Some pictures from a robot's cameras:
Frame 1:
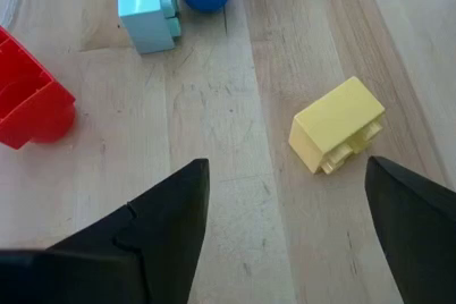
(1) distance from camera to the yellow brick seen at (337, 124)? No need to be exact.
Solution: It's about 141 mm away.
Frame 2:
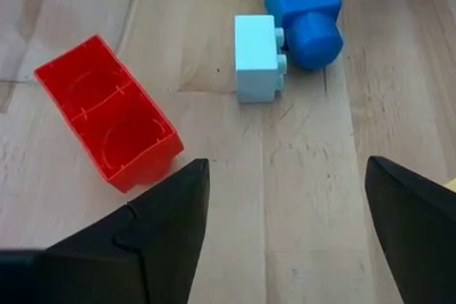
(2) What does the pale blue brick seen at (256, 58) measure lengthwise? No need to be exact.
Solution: Estimated 43 mm.
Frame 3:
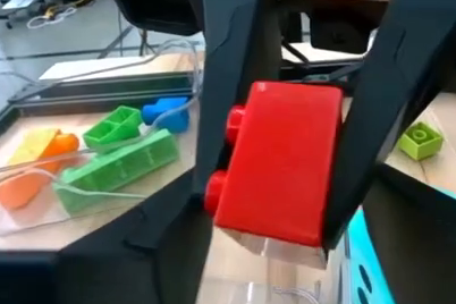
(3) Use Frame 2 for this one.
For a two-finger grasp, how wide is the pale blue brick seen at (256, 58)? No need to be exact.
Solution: It's about 24 mm across.
